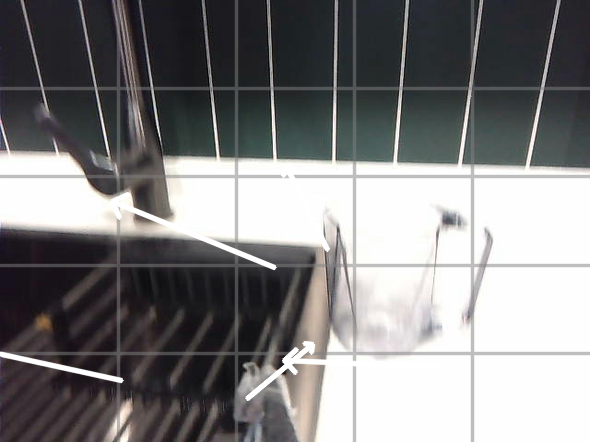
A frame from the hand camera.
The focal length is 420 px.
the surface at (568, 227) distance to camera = 48.1 centimeters
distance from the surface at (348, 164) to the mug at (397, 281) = 30.3 centimeters
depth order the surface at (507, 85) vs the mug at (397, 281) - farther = the surface at (507, 85)
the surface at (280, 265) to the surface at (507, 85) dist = 33.0 centimeters
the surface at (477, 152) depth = 51.0 centimeters
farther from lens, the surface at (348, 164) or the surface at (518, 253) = the surface at (348, 164)
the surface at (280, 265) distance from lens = 40.4 centimeters
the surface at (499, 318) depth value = 32.7 centimeters
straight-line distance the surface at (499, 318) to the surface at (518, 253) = 12.8 centimeters
